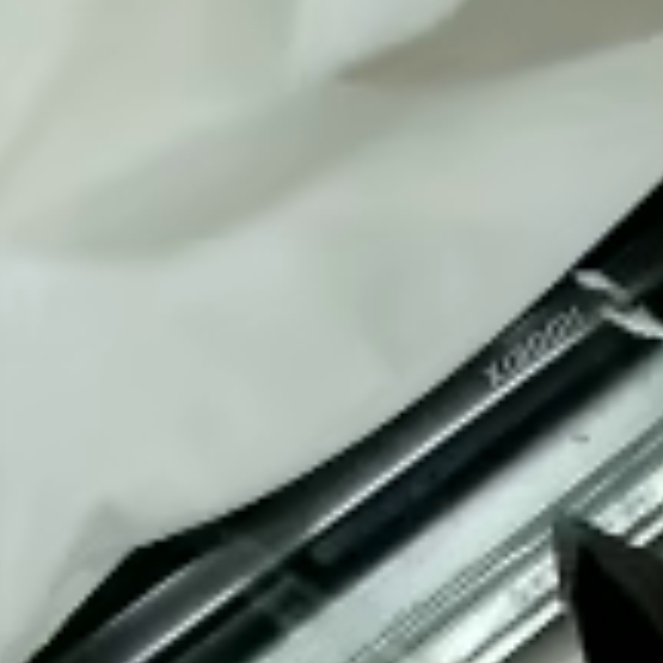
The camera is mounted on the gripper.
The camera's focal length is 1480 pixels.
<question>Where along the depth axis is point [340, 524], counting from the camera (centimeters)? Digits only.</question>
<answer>32.7</answer>
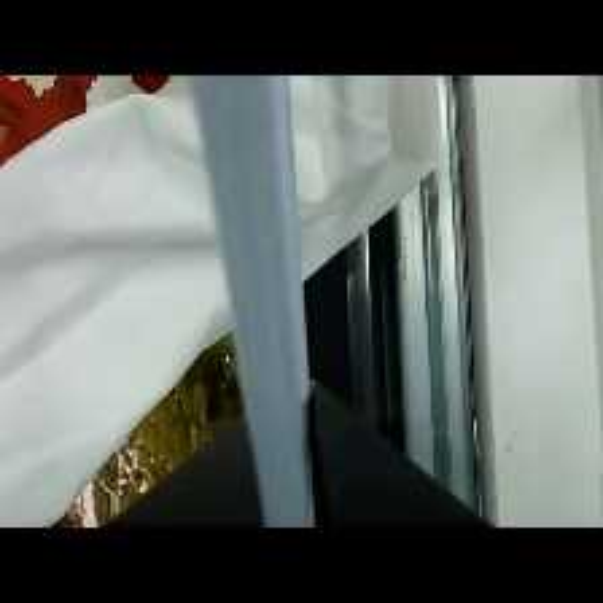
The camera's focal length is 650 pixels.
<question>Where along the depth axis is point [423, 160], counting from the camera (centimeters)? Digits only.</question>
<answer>32.7</answer>
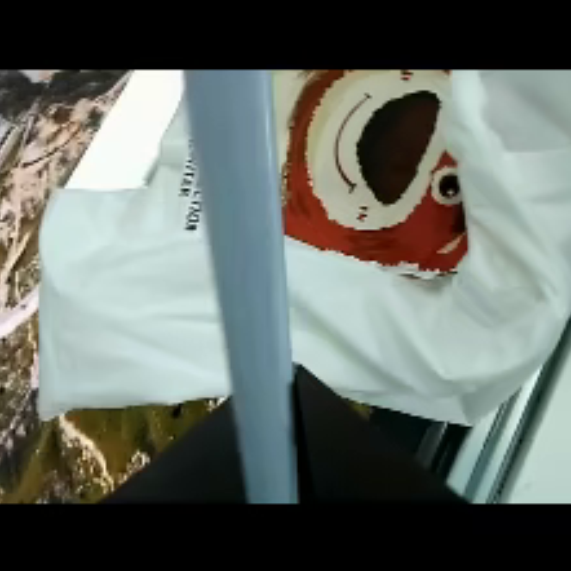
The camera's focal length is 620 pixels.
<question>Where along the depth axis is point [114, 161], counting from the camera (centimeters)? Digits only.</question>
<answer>57.3</answer>
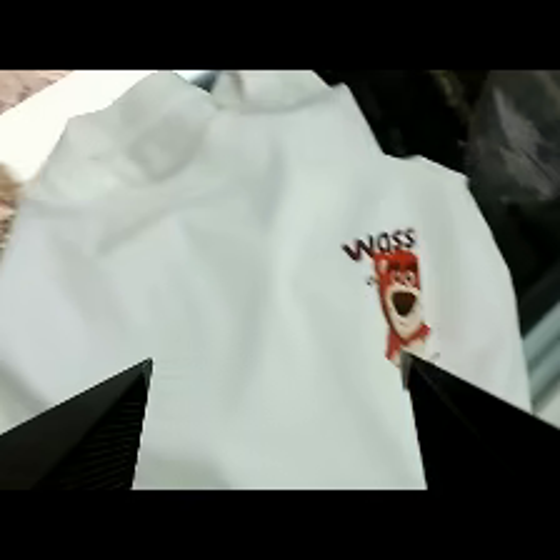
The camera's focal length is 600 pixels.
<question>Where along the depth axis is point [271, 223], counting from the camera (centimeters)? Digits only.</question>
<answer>40.0</answer>
